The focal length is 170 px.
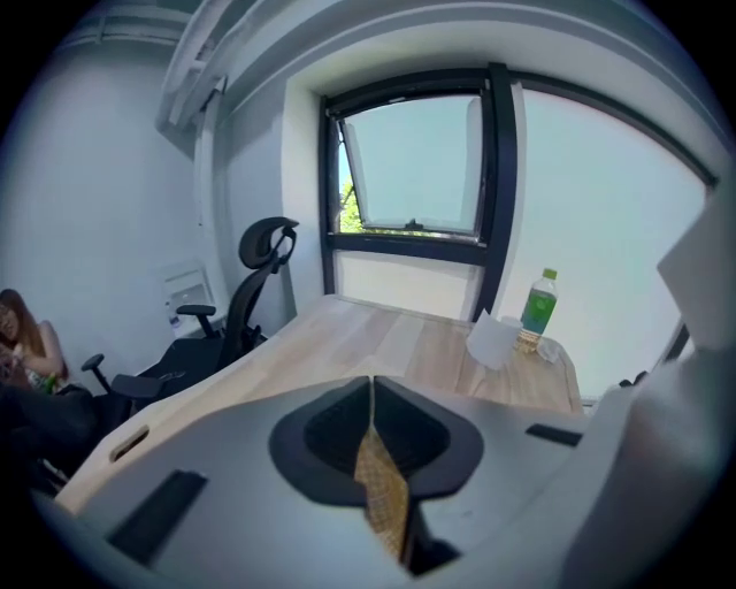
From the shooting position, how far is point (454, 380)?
0.278m

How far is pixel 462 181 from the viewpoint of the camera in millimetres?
761

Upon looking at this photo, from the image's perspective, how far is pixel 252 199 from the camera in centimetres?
81.9

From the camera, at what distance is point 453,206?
86.7cm

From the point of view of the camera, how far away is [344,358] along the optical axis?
13.34 inches

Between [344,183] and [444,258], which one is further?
[344,183]

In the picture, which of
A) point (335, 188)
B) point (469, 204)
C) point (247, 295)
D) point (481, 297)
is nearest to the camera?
point (247, 295)

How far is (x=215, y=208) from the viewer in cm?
88.0

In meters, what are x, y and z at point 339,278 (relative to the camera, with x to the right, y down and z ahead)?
(-0.185, -0.086, 1.132)

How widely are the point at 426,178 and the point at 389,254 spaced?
1.608 feet

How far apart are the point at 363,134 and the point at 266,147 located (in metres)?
0.554

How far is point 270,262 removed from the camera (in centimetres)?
48.3

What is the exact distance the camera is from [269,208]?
761 mm

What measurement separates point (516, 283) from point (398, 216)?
776 millimetres

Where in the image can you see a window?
(420, 168)

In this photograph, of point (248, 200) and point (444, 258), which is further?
point (248, 200)

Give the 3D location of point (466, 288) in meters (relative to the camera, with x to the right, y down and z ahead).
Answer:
(0.478, -0.018, 0.776)

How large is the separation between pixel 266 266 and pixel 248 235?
0.346ft
